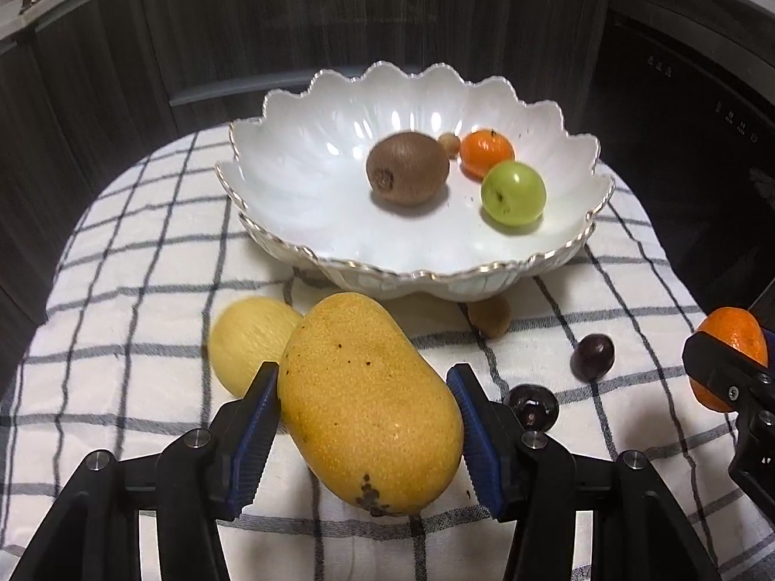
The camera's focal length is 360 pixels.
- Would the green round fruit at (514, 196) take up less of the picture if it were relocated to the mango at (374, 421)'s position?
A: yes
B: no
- B
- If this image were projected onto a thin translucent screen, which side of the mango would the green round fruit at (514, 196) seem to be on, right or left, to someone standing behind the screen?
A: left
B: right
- A
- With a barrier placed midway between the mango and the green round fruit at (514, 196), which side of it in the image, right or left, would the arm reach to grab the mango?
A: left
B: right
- A
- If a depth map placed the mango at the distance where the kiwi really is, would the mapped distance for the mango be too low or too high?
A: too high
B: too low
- A
